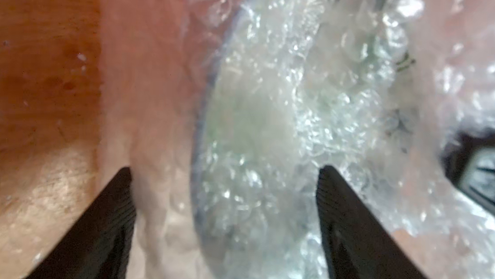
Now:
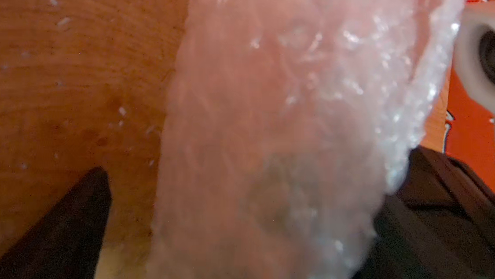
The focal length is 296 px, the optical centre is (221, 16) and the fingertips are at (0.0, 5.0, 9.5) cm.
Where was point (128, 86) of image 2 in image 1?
[82, 34]
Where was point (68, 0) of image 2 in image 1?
out of view
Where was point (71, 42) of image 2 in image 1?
[6, 5]
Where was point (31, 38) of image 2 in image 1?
out of view
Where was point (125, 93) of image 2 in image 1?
[80, 41]
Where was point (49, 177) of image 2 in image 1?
[24, 121]
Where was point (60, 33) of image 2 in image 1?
out of view
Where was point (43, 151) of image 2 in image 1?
[11, 100]
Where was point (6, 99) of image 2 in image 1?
out of view
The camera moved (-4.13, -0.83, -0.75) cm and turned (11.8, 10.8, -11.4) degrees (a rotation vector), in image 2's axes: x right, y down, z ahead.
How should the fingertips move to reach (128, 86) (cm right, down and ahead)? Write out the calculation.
Same point in image 1: (82, 34)
Lens distortion: small
With the camera's turn undone = (82, 34) rotated by (-11.8, -10.8, 11.4) degrees = (-6, 64)
Disparity in x = -6 - 128 = -134 px
Pixels from centre = -6 - 221 = -227 px
Depth = (focal length × move right - pixels from centre × move ahead) / disparity = (296 × (-4.13) - (-227) × (-0.75)) / (-134) = (-1222.48 - 170.25) / (-134) = -1392.73 / (-134) = 10.4 cm
Right of the camera ≈ -3.3 cm
Down from the camera ≈ 2.3 cm
Offset = (right, down, depth) - fingertips = (-3.3, 2.3, 10.4) - (0.0, 5.0, 9.5) = (-3.3, -2.7, 0.9) cm
Would closing now pinch that exact spot? no
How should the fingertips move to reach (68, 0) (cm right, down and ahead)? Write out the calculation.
Same point in image 1: out of view, so can't triangulate
Estimated depth ≈ 8.8 cm
Right of the camera = (x - centre x) × depth / focal length = (68 - 221) × 8.8 / 296 = -4.5 cm
Down from the camera = (y - centre y) × depth / focal length = (0 - 16) × 8.8 / 296 = -0.5 cm
Offset = (right, down, depth) - fingertips = (-4.5, -0.5, 8.8) - (0.0, 5.0, 9.5) = (-4.5, -5.5, -0.7) cm
Would closing now pinch that exact spot? no
